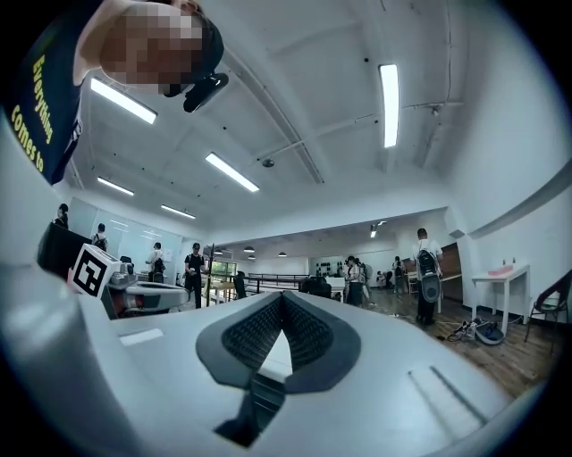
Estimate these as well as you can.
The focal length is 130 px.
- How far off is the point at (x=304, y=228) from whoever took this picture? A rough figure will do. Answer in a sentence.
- The point at (x=304, y=228) sits about 11 feet away.
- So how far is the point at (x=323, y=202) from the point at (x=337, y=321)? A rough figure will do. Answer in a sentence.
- My estimate is 11 feet.
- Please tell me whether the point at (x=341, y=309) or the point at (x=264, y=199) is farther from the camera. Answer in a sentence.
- The more distant is the point at (x=264, y=199).
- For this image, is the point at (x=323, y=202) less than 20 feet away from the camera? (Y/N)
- Y
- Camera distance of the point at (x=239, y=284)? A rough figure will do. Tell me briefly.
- Approximately 9 feet.
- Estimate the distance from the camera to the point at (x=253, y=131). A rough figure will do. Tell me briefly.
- Around 7 feet.
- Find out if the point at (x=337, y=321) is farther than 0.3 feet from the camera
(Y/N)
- N
